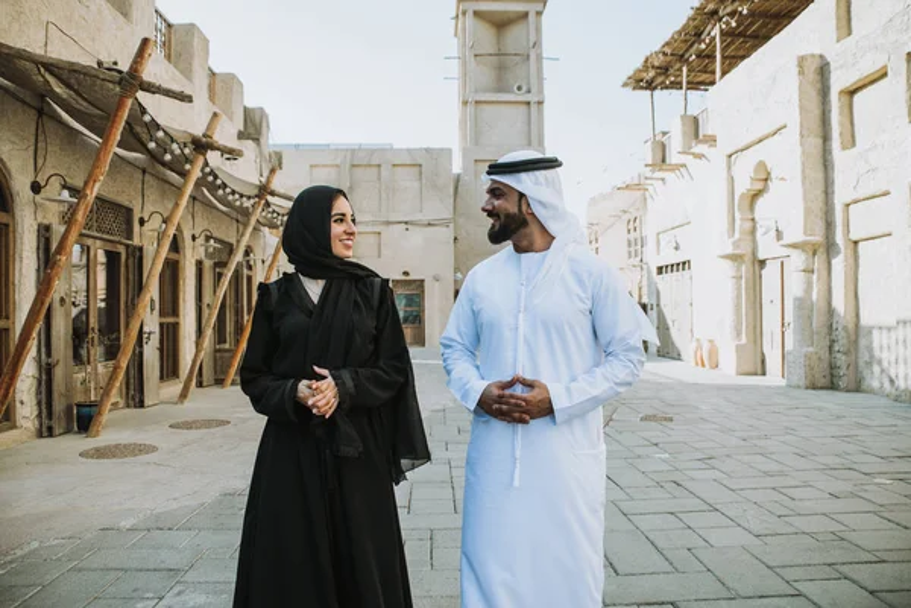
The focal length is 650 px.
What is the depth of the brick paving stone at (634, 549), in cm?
343.0
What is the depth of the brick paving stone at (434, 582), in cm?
308.0
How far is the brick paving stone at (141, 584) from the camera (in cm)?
303.9
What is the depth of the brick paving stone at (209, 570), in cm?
319.2
